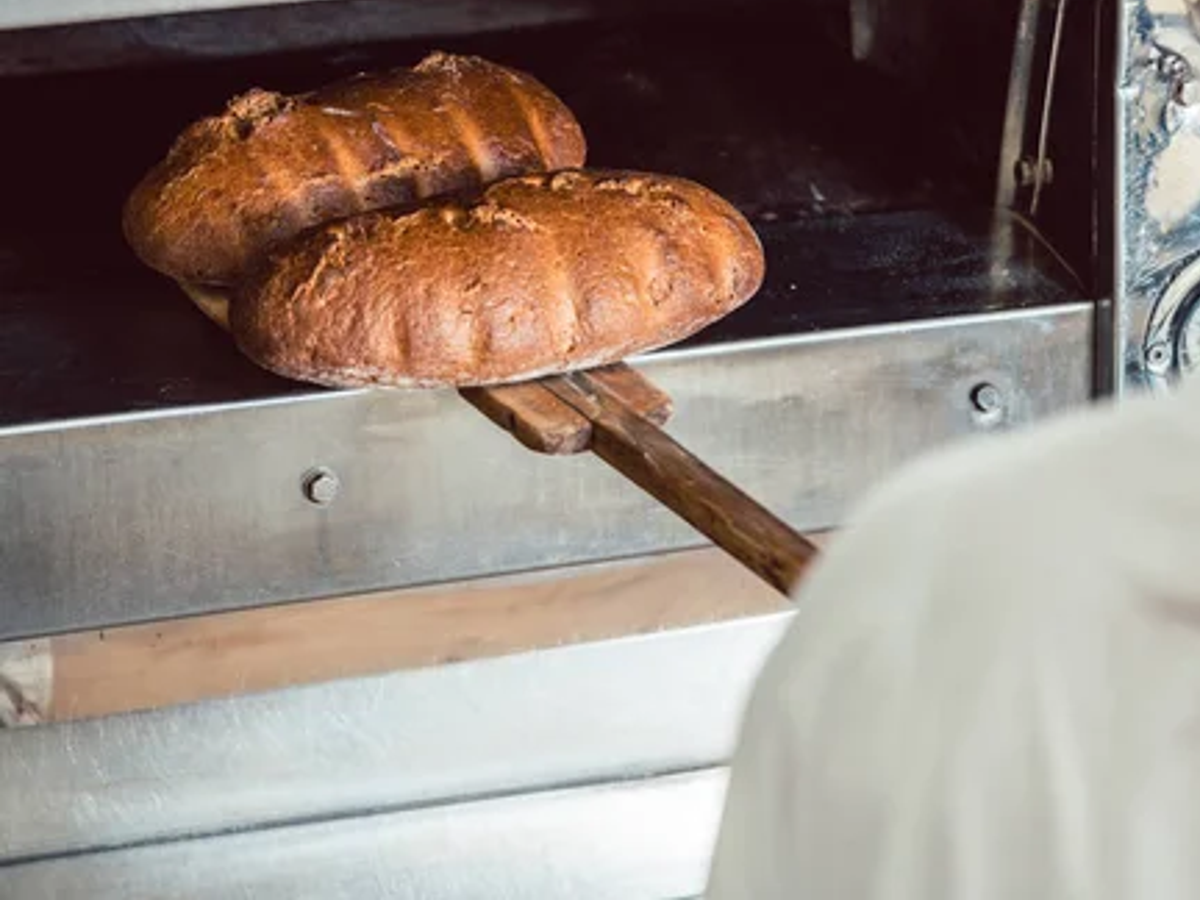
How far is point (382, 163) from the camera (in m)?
2.581
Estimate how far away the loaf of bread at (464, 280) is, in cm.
247.3
